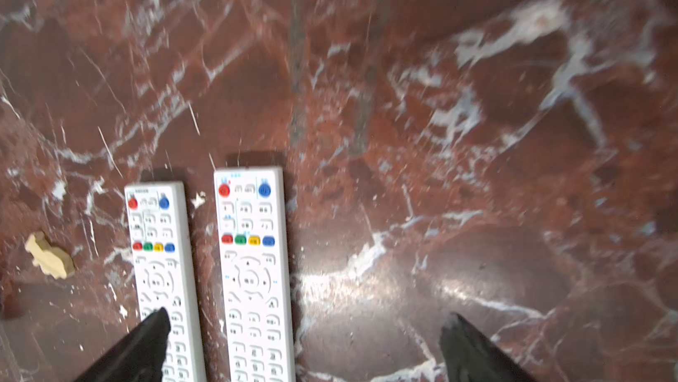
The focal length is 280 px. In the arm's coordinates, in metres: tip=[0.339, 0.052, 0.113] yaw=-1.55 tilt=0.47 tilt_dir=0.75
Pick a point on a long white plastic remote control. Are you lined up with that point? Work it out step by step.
Long white plastic remote control: pixel (157, 201)
Where the gripper would land: (345, 225)
Offset right in the image ≈ -0.142 m
Offset up in the image ≈ 0.010 m
Image right, in the arm's axes = (cos(yaw), sin(yaw)) = (cos(-1.55), sin(-1.55)) = (0.021, -1.000)
Image up, in the arm's axes = (-sin(yaw), cos(yaw)) = (1.000, 0.021)
Move = offset right × image right + offset up × image up = -0.142 × (0.021, -1.000) + 0.010 × (1.000, 0.021) = (0.007, 0.142) m
Goal = tip + move = (0.339, 0.052) + (0.007, 0.142) = (0.346, 0.194) m
Length of the move = √(0.007² + 0.142²) = 0.142 m
Lined up (within 0.02 m)? 0.142 ≥ 0.02, so no
